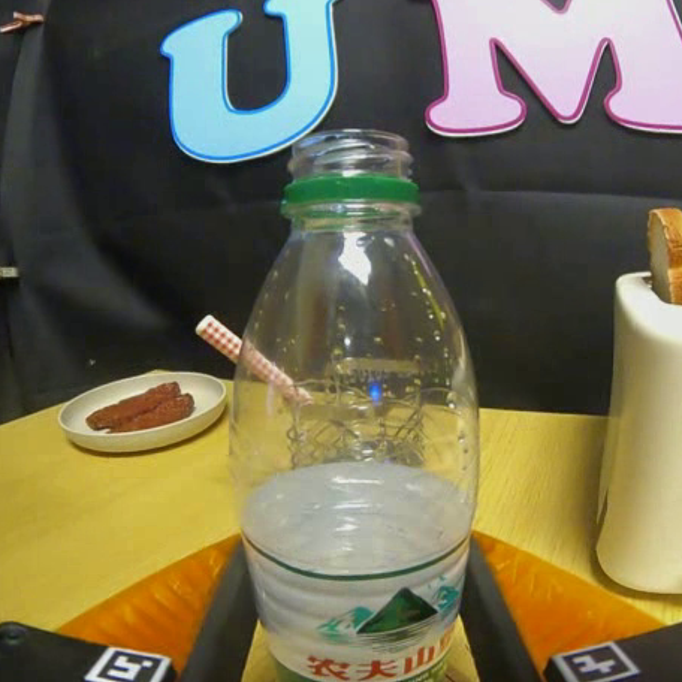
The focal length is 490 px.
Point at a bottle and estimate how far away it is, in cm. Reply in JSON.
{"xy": [352, 403], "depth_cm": 9.7}
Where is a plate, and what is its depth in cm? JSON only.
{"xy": [199, 385], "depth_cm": 58.2}
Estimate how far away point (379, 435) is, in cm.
9.7
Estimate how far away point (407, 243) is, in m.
0.106
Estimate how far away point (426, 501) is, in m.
0.099
